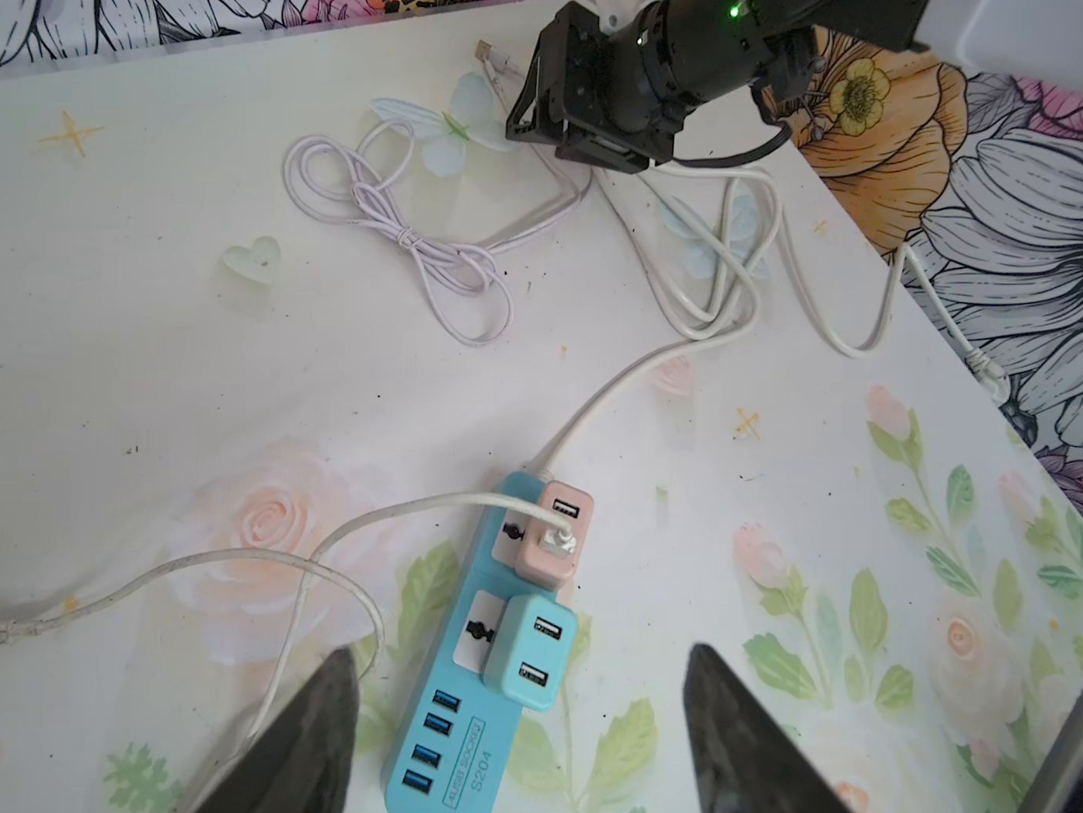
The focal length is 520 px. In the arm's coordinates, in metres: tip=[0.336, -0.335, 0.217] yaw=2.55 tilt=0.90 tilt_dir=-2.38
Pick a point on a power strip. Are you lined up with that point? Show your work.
Power strip: pixel (480, 771)
Spot straight below the gripper: (425, 641)
Gap right in the picture ≈ 0.027 m
Gap up in the picture ≈ -0.052 m
Picture right, in the arm's axes = (cos(yaw), sin(yaw)) = (cos(2.55), sin(2.55)) = (-0.830, 0.558)
Picture up, in the arm's axes = (-sin(yaw), cos(yaw)) = (-0.558, -0.830)
Move = gap right × picture right + gap up × picture up = 0.027 × (-0.830, 0.558) + (-0.052) × (-0.558, -0.830) = (0.007, 0.058) m
New position = tip + move = (0.336, -0.335) + (0.007, 0.058) = (0.343, -0.277) m
Distance to move = √(0.007² + 0.058²) = 0.058 m
Lined up (within 0.02 m)? 0.058 ≥ 0.02, so no
